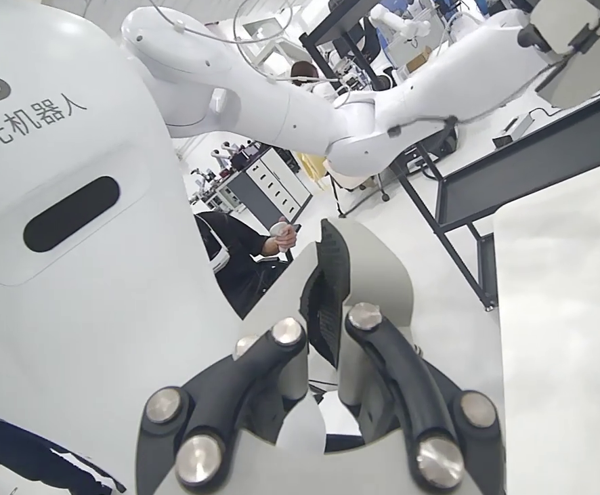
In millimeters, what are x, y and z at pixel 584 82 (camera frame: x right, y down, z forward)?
(139, -80, 137)

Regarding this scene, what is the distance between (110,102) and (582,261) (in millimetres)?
513

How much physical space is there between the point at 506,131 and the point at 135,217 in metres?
1.83

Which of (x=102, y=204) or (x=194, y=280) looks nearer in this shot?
(x=102, y=204)

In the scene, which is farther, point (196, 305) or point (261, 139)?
point (261, 139)

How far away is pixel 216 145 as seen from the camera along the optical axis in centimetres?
387.2

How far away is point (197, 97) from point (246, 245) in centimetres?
85.2

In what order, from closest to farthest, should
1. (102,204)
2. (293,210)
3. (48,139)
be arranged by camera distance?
(48,139) → (102,204) → (293,210)

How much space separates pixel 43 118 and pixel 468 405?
10.19 inches

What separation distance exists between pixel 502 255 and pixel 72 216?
1.651ft

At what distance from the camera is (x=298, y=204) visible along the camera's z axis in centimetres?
305.5

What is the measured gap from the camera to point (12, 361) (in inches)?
9.03

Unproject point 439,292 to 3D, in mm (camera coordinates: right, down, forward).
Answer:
(566, 181, 1326)

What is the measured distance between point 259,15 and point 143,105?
16.763 ft

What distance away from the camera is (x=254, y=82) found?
0.42 meters

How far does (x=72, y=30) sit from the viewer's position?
244 millimetres

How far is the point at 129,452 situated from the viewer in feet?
1.08

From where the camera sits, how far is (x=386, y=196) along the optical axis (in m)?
2.15

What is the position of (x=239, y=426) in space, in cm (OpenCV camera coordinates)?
(-1.2, 3.6, 7.2)

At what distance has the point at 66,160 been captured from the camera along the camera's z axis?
0.708ft

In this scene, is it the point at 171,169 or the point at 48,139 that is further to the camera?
the point at 171,169

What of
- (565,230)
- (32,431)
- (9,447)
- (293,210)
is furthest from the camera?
(293,210)

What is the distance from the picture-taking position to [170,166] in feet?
0.99
